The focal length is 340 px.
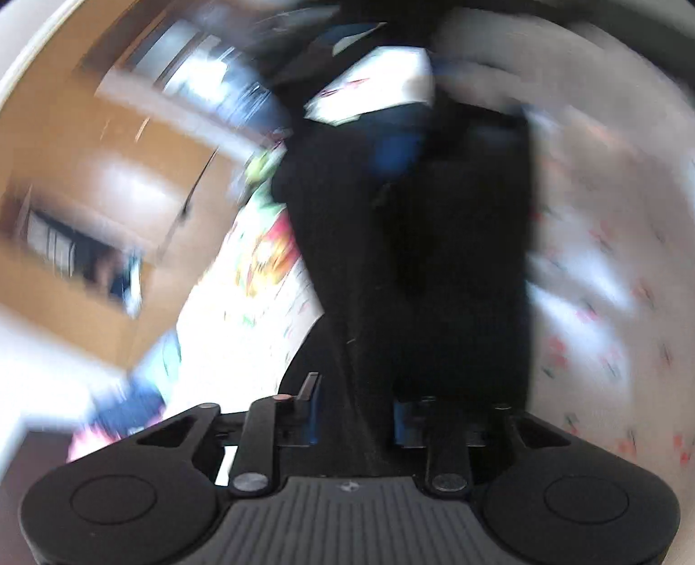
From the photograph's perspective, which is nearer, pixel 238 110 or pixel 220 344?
pixel 220 344

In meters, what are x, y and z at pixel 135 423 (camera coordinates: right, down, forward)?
(-0.528, 0.342, 0.660)

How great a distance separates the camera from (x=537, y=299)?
0.462 feet

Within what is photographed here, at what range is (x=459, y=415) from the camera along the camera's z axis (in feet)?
0.283

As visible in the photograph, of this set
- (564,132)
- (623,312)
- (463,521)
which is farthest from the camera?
(564,132)

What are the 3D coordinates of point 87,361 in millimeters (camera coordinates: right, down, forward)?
(-1760, 502, 1728)

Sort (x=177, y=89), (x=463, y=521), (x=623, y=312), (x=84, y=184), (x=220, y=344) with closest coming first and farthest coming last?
(x=463, y=521)
(x=623, y=312)
(x=220, y=344)
(x=84, y=184)
(x=177, y=89)

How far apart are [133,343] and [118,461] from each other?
234.4 centimetres

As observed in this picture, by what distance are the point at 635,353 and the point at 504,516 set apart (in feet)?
0.323

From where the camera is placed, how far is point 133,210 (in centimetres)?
178.6

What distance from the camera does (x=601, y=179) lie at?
13.3 centimetres

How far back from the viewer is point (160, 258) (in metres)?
1.935

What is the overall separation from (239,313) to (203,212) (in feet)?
5.627

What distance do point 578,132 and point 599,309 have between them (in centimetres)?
11.7

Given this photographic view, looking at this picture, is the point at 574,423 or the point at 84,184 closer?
the point at 574,423

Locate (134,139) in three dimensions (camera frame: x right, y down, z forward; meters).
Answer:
(-1.369, -0.945, 1.722)

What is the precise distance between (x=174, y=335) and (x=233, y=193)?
1.344 metres

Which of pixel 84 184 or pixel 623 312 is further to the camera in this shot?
pixel 84 184

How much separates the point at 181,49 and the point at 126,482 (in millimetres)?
3806

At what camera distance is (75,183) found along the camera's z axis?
1.545 m

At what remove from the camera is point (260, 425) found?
0.080m

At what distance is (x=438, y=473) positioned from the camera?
59mm

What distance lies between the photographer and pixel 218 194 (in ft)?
6.773
